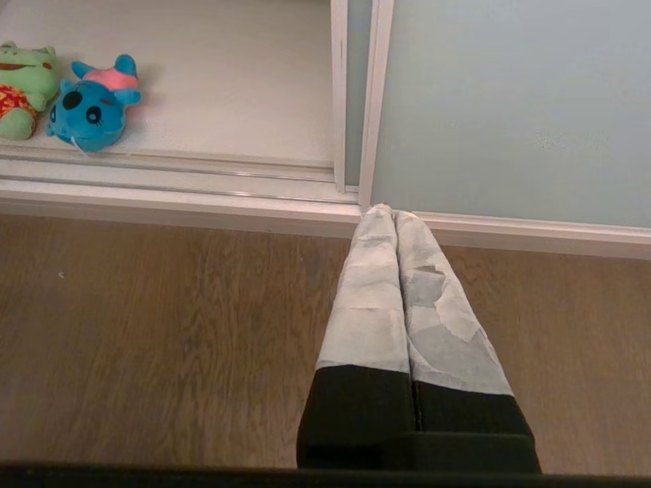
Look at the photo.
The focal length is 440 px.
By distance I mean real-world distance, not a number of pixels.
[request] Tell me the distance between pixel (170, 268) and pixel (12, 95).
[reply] Pixel (12, 95) lies at a distance from pixel (170, 268) of about 39.5 cm.
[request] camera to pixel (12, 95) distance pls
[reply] Pixel (12, 95) lies at roughly 76.5 cm from the camera.
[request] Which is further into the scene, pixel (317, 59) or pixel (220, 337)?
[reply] Comparing pixel (220, 337) and pixel (317, 59), the more distant object is pixel (317, 59).
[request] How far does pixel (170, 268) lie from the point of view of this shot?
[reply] The estimated depth of pixel (170, 268) from the camera is 79.1 cm.
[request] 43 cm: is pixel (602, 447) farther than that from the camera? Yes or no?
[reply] Yes
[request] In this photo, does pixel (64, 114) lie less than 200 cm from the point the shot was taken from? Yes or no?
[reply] Yes
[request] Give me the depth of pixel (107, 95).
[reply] Pixel (107, 95) appears at a camera distance of 75.5 cm.
